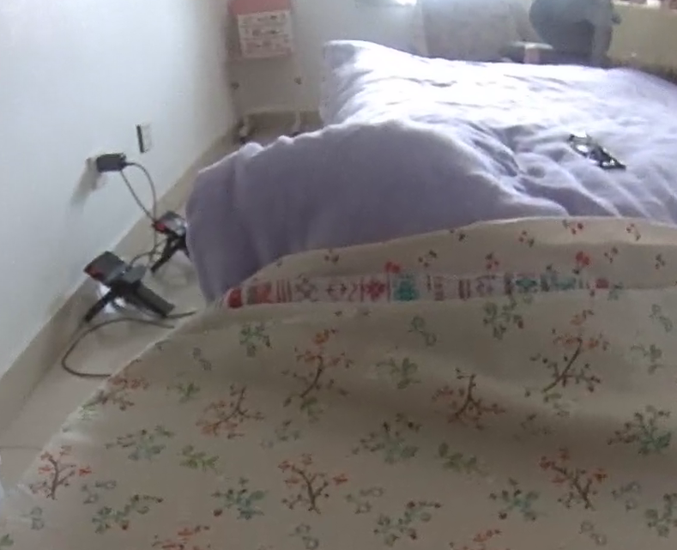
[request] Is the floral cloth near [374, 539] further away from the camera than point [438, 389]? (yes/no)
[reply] No.
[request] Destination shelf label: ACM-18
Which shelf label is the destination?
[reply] ACM-18
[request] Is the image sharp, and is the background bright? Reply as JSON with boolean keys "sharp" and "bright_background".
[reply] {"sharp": false, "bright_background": true}
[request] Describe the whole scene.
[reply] A bed with a pale purple cover stands in a bright room, with cream fabric patterned with small red and green sprigs across the foreground. On the left, black devices sit on the floor by a white wall, with cables and a black plug in a wall socket. A small dark object lies on the purple cover.
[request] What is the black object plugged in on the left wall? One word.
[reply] Plug
